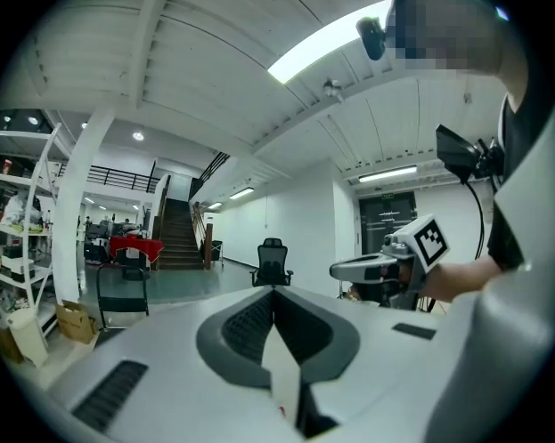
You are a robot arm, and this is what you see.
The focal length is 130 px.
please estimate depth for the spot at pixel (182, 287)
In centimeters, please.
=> 184.9 cm
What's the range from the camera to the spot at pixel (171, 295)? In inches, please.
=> 58.7 in
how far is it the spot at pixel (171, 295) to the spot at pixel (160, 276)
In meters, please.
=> 1.083 m
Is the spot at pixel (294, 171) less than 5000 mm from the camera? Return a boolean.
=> True
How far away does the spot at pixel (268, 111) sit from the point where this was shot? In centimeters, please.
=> 151.1 cm
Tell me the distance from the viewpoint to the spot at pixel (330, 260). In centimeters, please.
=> 231.3 cm
